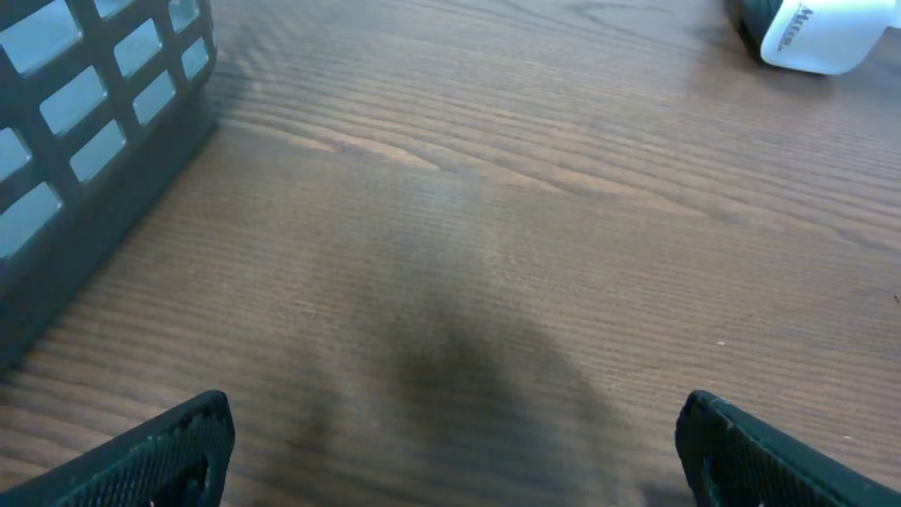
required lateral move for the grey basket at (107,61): left
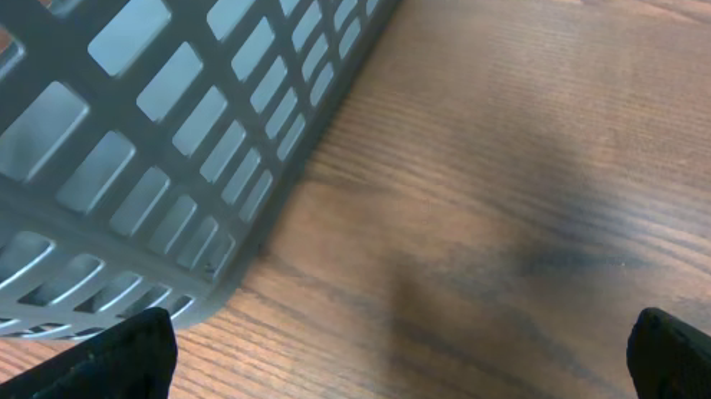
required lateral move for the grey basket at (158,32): left
